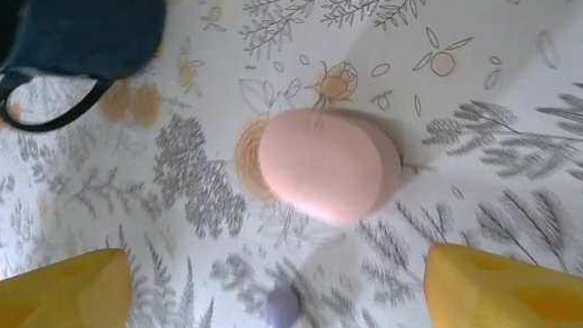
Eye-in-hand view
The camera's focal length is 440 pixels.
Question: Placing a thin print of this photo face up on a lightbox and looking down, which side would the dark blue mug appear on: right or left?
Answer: Left.

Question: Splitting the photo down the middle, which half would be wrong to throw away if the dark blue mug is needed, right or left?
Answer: Left.

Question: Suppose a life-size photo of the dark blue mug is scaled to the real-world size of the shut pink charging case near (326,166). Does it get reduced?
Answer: Yes.

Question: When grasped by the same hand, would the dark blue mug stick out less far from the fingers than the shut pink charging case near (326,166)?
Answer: No.

